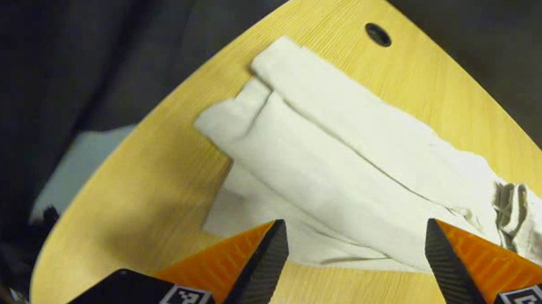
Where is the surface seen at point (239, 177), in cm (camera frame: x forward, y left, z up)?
(24.4, 2.7, -2.5)

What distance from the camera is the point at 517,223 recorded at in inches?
11.38

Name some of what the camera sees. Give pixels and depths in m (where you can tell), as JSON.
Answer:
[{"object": "wooden table", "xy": [140, 200], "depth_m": 0.214}, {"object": "gathered waist", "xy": [517, 213]}]

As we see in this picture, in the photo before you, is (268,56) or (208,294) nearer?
(208,294)

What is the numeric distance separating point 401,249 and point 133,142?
0.264 meters

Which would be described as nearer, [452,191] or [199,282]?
[199,282]

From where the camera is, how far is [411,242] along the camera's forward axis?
254 millimetres

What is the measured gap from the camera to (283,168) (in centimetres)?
24.9

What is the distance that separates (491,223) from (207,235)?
1.127 feet

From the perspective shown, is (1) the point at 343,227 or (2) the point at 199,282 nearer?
(2) the point at 199,282

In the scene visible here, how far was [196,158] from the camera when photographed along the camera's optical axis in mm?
240

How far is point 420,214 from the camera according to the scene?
26.8cm

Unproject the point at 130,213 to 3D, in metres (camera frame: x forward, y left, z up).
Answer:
(0.207, 0.113, -0.057)

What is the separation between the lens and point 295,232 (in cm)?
24.1

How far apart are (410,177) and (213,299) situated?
0.851 ft

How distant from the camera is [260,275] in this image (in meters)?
0.113

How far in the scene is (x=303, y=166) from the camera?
0.253 metres

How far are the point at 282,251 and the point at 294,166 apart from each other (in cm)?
11.4
